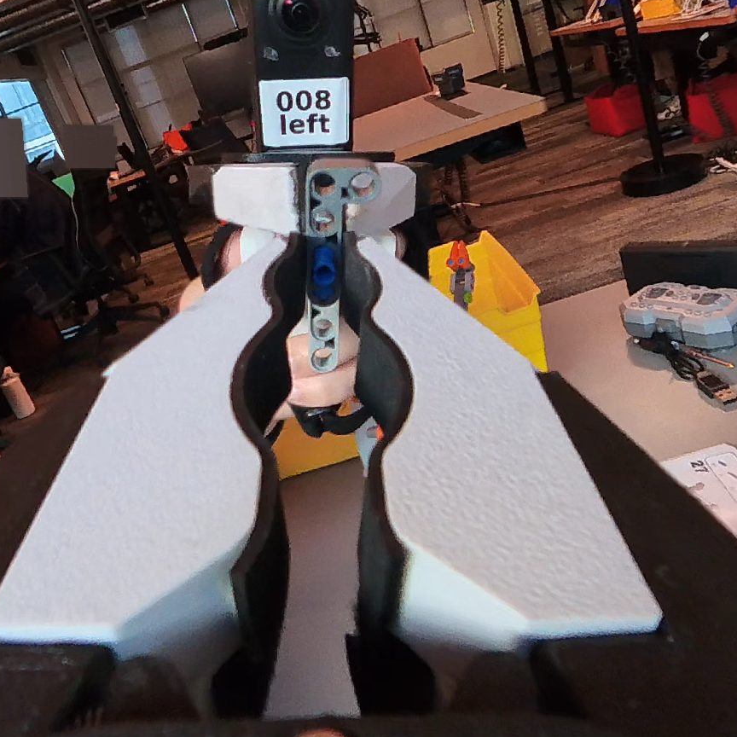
The spot at pixel (37, 335) — depth? Use a full sentence.

The spot at pixel (37, 335) appears at a camera distance of 143.0 in.

I'd like the distance from the camera to the spot at pixel (688, 80). Use a full sentence.

The estimated depth of the spot at pixel (688, 80) from the camera is 144.2 in.

Of the spot at pixel (235, 374) and the spot at pixel (388, 651), which lies nearer to the camera? Use a full sentence.

The spot at pixel (235, 374) and the spot at pixel (388, 651) differ in depth, and the closer of them is the spot at pixel (235, 374).

Given the spot at pixel (421, 72) and the spot at pixel (153, 480), return the one closer to the camera. Use a full sentence.

Looking at the spot at pixel (421, 72) and the spot at pixel (153, 480), what sits nearer the lens is the spot at pixel (153, 480).

What depth does the camera see the spot at pixel (398, 281) at? Use a full sentence.

The spot at pixel (398, 281) lies at roughly 4.5 in from the camera.

